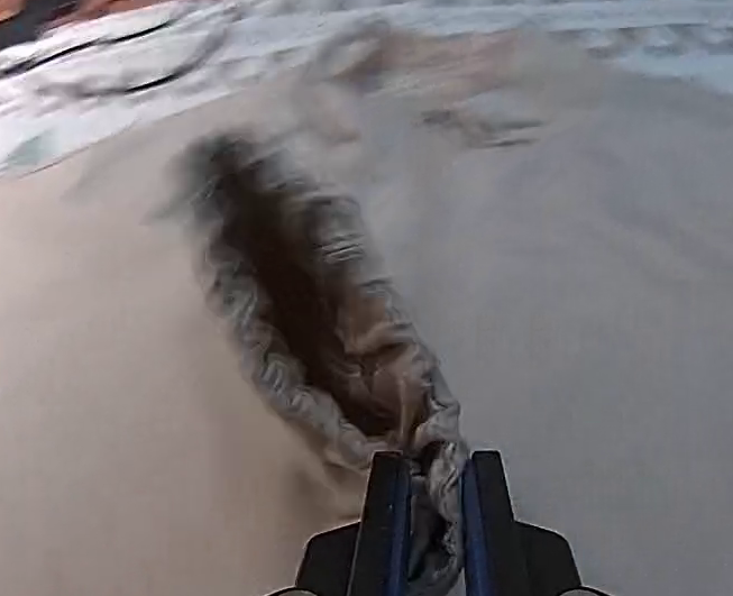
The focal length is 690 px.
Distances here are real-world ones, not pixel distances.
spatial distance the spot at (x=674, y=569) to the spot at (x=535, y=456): 0.071m
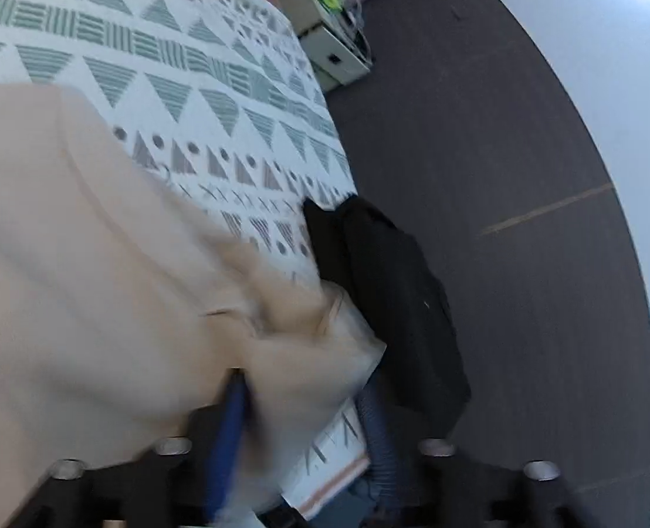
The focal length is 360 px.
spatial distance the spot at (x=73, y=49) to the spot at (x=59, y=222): 0.233m
